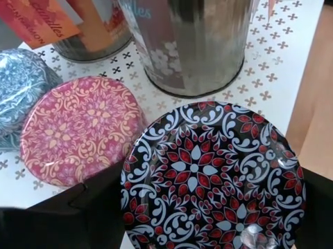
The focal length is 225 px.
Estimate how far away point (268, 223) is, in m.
0.07
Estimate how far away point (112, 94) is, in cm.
11.7
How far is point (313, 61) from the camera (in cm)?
35.0
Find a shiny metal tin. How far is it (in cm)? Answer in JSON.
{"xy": [197, 41], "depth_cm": 11.4}
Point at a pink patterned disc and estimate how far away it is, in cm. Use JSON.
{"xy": [80, 130], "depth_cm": 11.1}
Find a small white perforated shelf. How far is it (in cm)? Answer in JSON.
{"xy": [274, 51], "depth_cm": 16.9}
